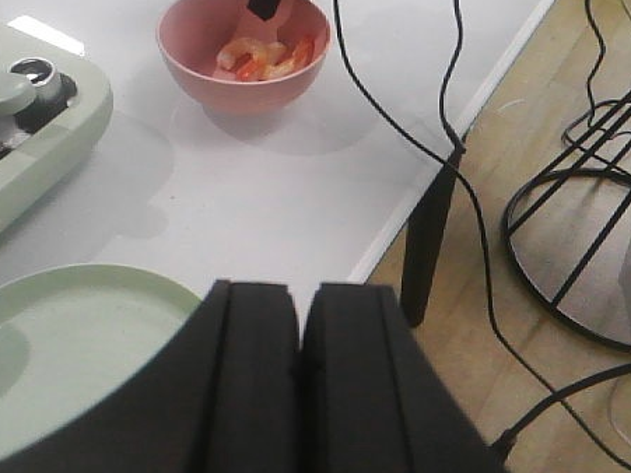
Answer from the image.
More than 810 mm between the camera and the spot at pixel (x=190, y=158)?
no
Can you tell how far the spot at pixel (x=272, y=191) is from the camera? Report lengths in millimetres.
495 mm or so.
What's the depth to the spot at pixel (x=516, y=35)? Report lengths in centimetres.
Estimated at 64.0 cm.
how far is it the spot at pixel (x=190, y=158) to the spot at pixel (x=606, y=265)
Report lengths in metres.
About 1.250 m.
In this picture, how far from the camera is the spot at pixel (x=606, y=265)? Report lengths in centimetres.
The spot at pixel (x=606, y=265) sits about 152.1 cm away.
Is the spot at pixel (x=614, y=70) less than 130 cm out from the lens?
no
